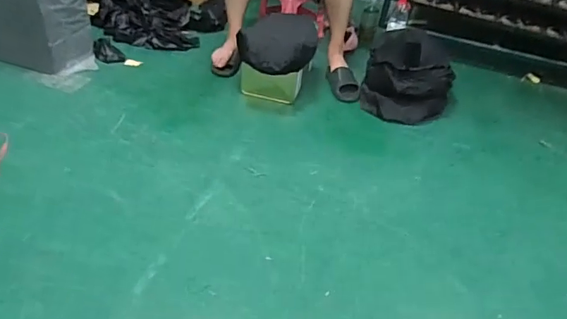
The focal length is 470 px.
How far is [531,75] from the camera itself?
2.326m

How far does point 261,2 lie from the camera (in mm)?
2320

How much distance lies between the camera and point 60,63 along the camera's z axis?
181.6 centimetres

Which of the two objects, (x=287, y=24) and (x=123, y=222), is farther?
(x=287, y=24)

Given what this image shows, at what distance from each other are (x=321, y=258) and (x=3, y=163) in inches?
39.42

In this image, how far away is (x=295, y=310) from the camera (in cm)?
113.9

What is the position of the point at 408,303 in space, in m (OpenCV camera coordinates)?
(0.316, 0.363, 1.190)

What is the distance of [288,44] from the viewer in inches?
66.72

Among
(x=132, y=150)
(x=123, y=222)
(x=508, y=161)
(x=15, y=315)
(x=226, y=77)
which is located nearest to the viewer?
(x=15, y=315)

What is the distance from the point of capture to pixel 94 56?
1925 millimetres

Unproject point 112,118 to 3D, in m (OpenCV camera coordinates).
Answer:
(-0.606, -0.145, 1.649)

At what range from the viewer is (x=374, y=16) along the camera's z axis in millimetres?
2458

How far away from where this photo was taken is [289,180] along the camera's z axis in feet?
5.026

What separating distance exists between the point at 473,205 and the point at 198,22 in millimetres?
1527

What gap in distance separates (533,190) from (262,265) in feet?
3.133

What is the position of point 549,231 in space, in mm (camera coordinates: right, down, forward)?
(785, 212, 1391)

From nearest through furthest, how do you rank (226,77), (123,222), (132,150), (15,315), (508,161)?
(15,315) → (123,222) → (132,150) → (508,161) → (226,77)

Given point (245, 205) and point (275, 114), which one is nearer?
point (245, 205)

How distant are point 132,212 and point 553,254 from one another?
3.981 feet

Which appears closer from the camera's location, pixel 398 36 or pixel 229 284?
pixel 229 284

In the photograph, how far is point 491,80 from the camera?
218.4 centimetres

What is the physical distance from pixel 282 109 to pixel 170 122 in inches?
17.49

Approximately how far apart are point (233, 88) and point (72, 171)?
0.725 metres
